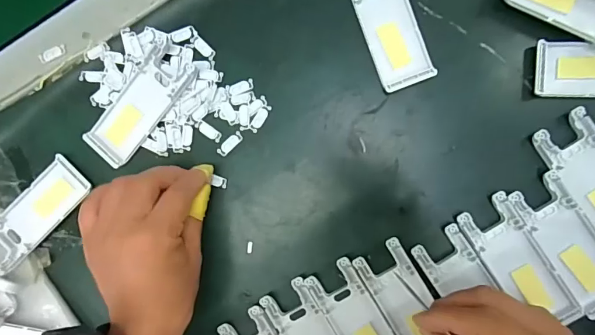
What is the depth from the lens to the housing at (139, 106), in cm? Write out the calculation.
Edge pixels: (192, 65), (111, 166)
Real size across the line of sight ≈ 10.5 cm
Apparent size = √((192 - 111)² + (166 - 65)²) = 129 px
Focal length ≈ 420 px
Distance from the camera = focal length · real size / apparent size = 420 · 10.5 / 129 = 34.2 cm
